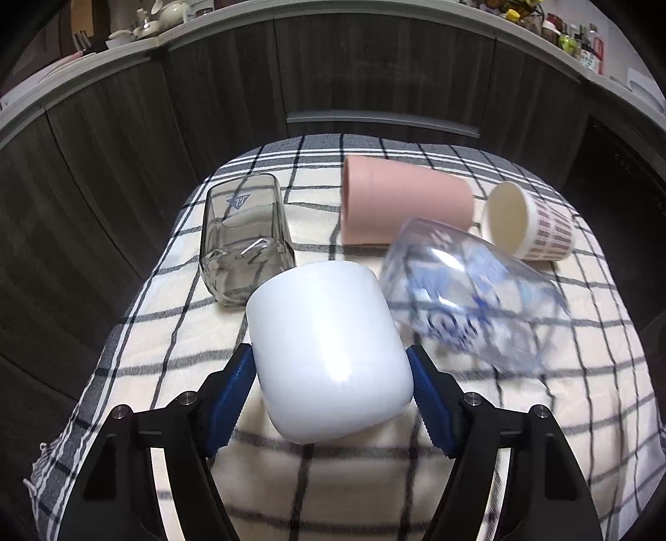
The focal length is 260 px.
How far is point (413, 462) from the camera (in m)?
0.117
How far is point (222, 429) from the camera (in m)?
0.068
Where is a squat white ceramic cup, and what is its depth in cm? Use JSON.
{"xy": [329, 354], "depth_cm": 8.5}
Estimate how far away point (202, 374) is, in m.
0.153
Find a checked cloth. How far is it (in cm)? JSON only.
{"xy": [333, 491], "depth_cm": 10.9}
